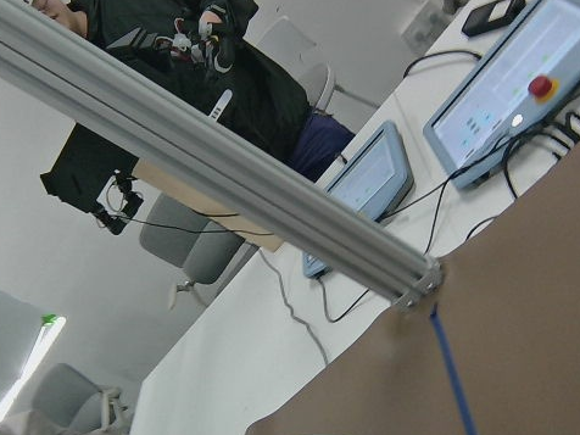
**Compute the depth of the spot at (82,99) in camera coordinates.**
about 0.500 m

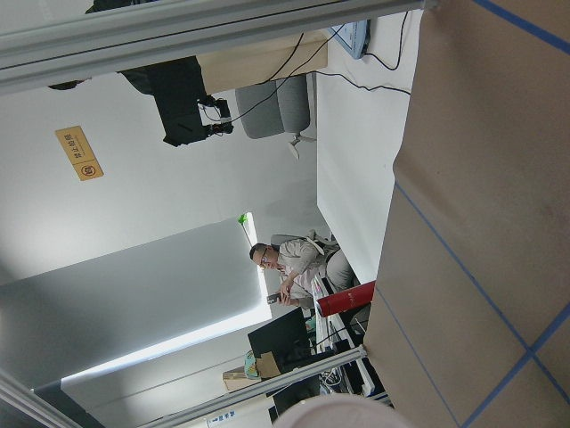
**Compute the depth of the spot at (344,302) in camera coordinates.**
about 1.389 m

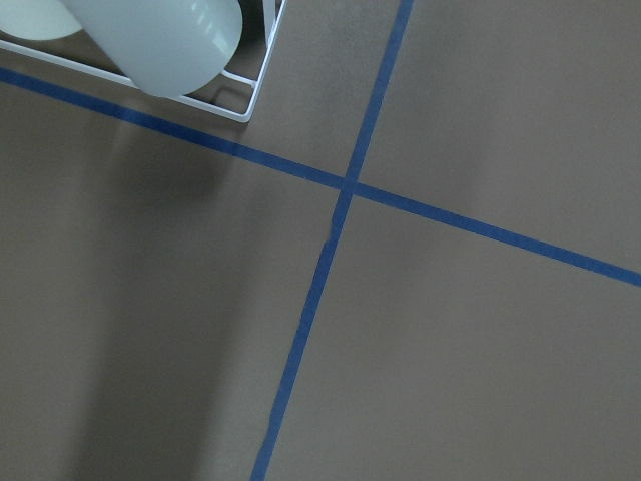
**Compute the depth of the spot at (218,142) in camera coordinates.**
about 0.343 m

